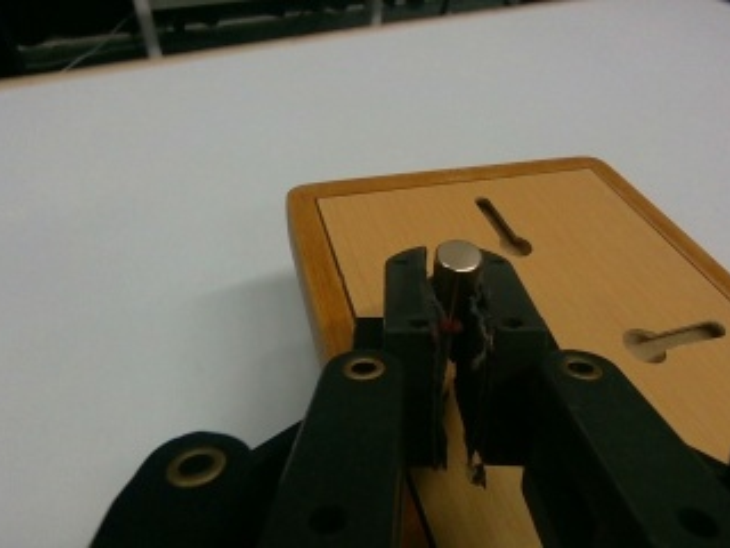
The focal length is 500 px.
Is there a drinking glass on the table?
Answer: No, there isn't
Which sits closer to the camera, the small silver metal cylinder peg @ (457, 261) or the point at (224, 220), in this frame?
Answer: small silver metal cylinder peg @ (457, 261)
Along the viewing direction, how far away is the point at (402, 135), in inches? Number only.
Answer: 11.7
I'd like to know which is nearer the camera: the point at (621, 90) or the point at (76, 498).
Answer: point at (76, 498)
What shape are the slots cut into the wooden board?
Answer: Keyhole-shaped
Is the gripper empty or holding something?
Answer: Holding something
